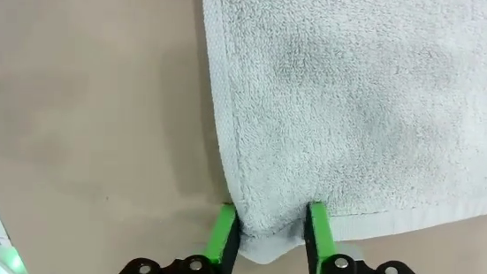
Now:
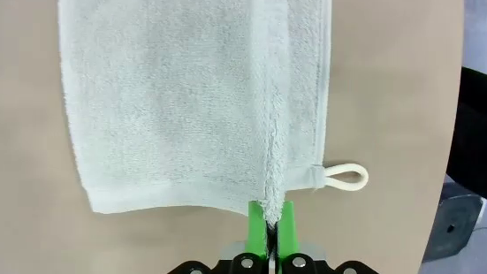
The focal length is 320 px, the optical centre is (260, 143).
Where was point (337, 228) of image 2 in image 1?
out of view
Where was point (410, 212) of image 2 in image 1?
out of view
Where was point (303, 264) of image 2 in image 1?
on the gripper
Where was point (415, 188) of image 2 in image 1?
out of view
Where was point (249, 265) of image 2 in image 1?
on the gripper
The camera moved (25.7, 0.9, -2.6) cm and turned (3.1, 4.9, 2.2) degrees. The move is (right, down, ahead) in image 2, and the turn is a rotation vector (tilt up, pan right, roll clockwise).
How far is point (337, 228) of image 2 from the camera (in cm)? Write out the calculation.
In image 1: out of view, so can't triangulate
Estimated depth ≈ 24.9 cm
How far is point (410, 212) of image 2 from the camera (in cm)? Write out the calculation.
In image 1: out of view, so can't triangulate
Estimated depth ≈ 26.0 cm
